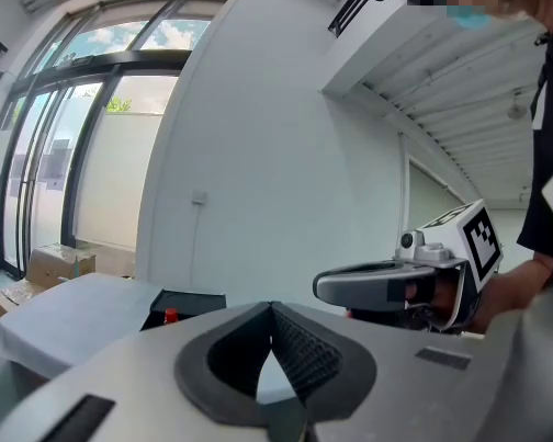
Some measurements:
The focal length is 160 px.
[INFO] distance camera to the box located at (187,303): 48.9 centimeters
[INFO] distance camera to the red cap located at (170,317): 35.2 centimeters
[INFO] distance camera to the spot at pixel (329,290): 12.5 centimeters
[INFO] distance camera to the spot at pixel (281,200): 118.8 centimeters
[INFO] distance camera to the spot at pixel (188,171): 98.7 centimeters
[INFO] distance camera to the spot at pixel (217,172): 104.9 centimeters
